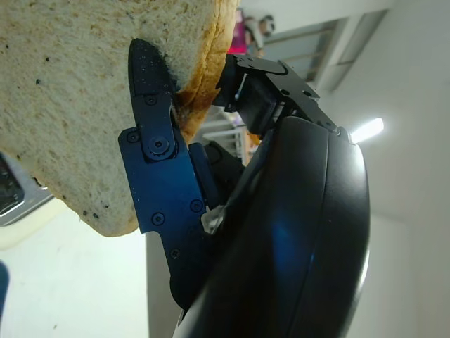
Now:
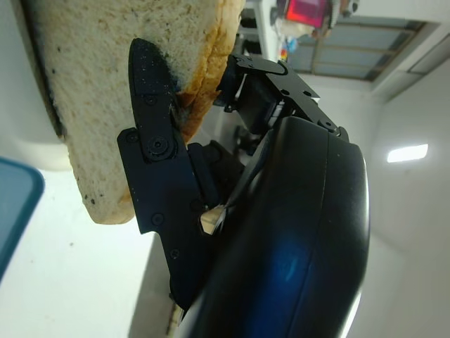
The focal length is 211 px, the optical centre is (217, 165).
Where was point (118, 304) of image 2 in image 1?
out of view
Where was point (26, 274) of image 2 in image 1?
out of view
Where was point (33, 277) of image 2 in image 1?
out of view
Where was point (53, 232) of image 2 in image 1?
[29, 318]
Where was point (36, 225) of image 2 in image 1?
[10, 316]
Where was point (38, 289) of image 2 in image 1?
out of view
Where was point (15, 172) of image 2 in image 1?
out of view
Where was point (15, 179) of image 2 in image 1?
out of view
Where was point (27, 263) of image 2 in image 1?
out of view
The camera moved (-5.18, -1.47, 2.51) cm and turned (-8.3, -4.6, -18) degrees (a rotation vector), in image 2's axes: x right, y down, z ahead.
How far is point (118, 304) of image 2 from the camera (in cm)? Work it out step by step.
Same point in image 1: out of view, so can't triangulate
Depth ≈ 54.3 cm
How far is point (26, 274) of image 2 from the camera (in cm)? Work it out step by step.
Same point in image 1: out of view, so can't triangulate
Depth ≈ 29.9 cm
